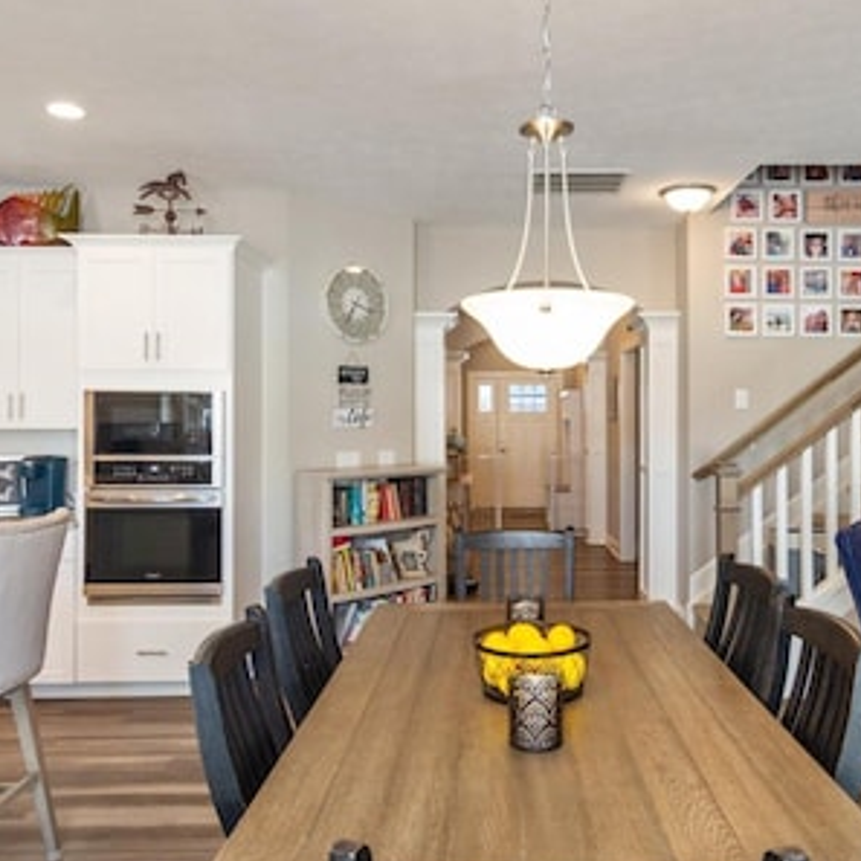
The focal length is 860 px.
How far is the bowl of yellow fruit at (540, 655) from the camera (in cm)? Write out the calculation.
Edge pixels: (477, 661), (588, 661)
Actual size ≈ 23.6 cm
Apparent size = 588 - 477 = 111 px
Distance = focal length × actual size / apparent size = 860 × 23.6 / 111 = 182.8 cm
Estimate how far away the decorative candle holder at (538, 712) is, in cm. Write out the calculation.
Edge pixels: (534, 671), (536, 753)
Actual size ≈ 14.9 cm
Apparent size = √((536 - 534)² + (753 - 671)²) = 82 px
Distance = focal length × actual size / apparent size = 860 × 14.9 / 82 = 156.3 cm
